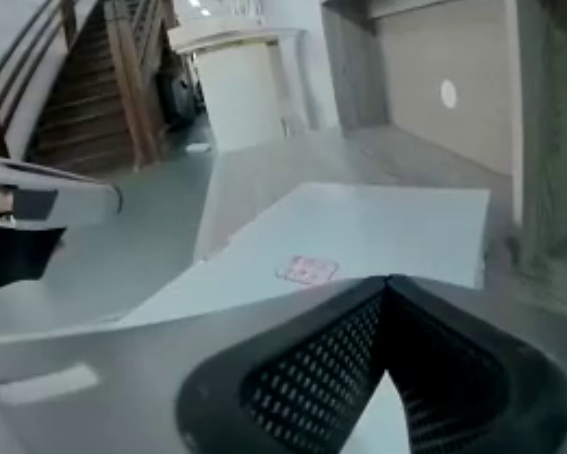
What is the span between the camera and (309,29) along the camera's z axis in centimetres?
137.5

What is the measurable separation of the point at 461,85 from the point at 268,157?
45.9 centimetres

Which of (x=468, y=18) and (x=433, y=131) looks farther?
(x=433, y=131)

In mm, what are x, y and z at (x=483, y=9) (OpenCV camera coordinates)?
(255, -281, 312)

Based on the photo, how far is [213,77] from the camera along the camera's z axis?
46.34 inches

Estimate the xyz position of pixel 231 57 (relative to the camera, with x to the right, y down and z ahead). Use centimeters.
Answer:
(-21.9, -59.3, 112.3)

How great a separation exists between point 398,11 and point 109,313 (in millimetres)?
1373

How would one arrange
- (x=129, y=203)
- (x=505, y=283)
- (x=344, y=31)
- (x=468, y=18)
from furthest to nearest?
(x=129, y=203)
(x=344, y=31)
(x=468, y=18)
(x=505, y=283)

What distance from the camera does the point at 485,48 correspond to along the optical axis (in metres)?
0.344

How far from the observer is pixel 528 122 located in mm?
198

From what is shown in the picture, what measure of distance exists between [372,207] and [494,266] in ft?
0.449

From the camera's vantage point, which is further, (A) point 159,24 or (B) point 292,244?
(A) point 159,24

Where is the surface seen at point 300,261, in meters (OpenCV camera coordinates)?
(0.014, 0.030, 0.296)

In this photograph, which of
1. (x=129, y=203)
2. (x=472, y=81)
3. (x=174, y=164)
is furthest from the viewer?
(x=174, y=164)

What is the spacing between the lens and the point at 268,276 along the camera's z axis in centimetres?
29.1

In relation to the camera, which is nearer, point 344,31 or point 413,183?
point 413,183

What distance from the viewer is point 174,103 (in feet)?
11.892

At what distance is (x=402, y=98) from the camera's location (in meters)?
0.660

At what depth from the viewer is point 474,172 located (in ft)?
1.457

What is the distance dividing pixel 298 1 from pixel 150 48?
2.266 metres

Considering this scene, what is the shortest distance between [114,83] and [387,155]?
363.2 cm

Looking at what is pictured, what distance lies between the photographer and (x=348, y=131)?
0.788 meters

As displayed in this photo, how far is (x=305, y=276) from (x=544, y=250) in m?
0.231
